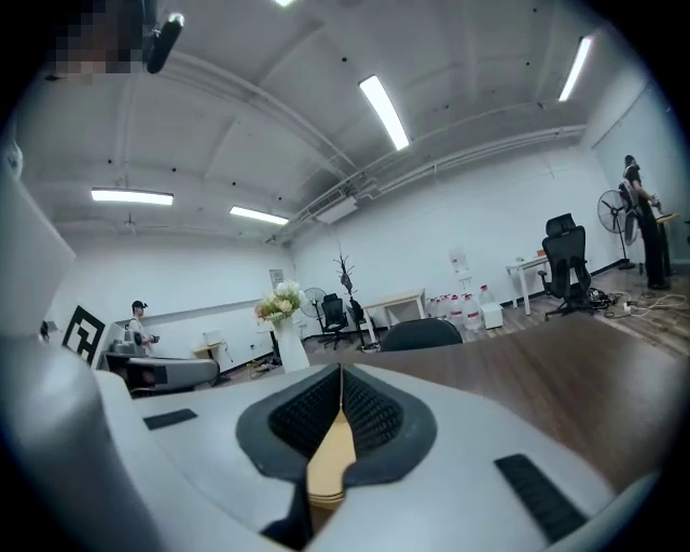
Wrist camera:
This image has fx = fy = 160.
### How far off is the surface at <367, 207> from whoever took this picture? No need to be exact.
341 centimetres

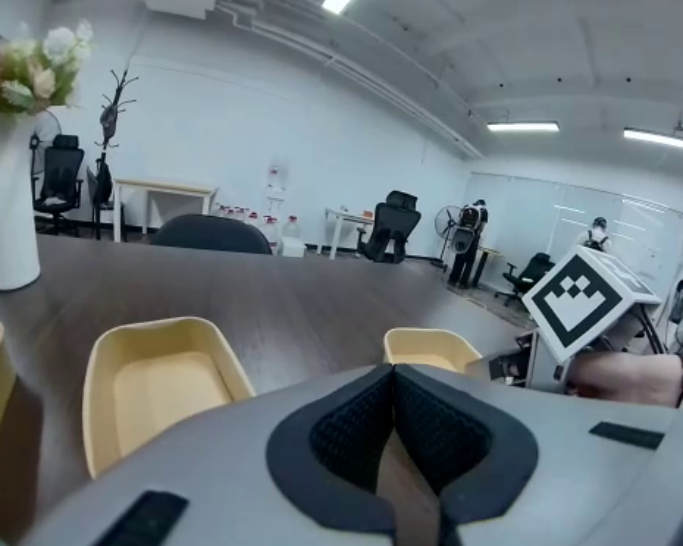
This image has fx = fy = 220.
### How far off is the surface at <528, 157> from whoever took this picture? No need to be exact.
300 centimetres

